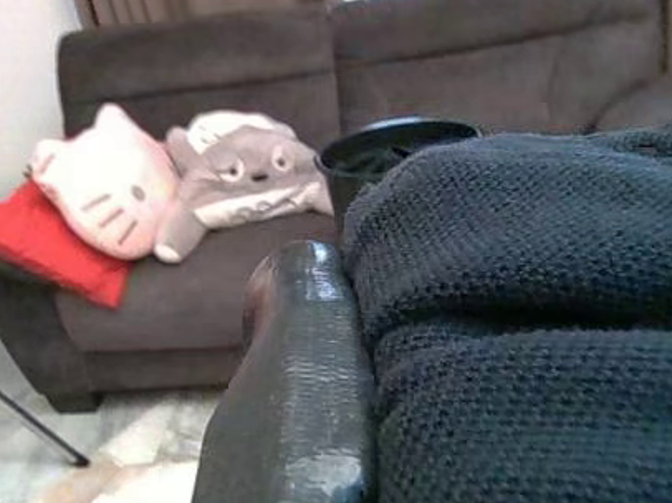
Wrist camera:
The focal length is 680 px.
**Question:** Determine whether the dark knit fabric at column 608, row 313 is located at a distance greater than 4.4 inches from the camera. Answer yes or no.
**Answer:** no

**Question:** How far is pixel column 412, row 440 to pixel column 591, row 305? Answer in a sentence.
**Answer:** My estimate is 0.8 inches.

